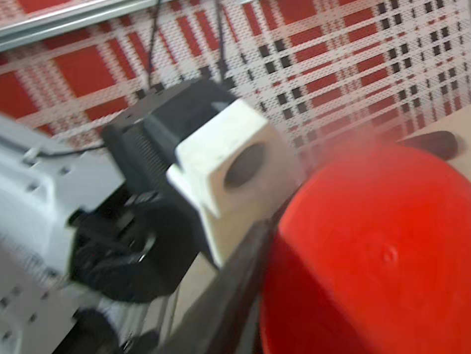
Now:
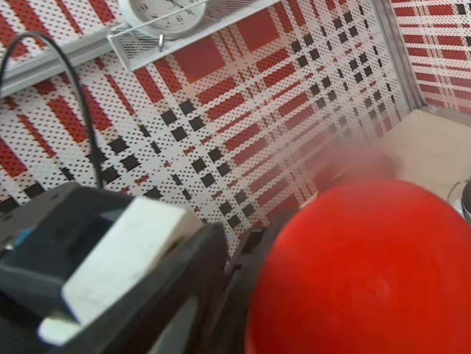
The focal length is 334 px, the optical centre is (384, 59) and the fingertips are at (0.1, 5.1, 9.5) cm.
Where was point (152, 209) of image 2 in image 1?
[245, 112]
